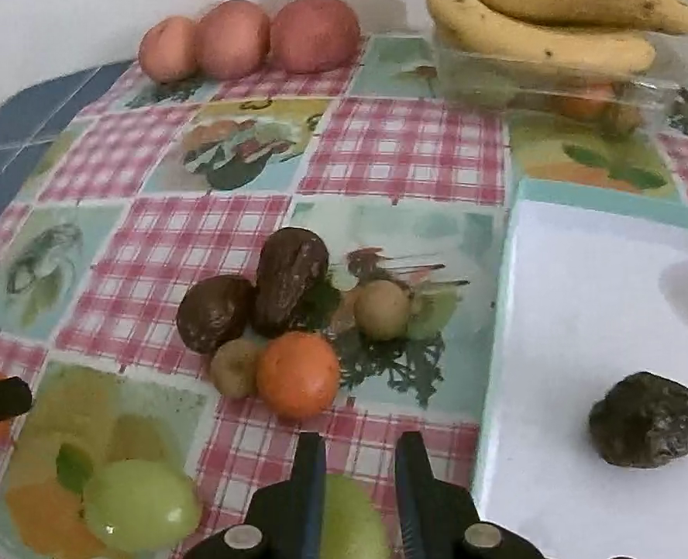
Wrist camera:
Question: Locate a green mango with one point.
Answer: (353,556)

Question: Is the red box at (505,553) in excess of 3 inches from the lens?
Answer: no red box visible

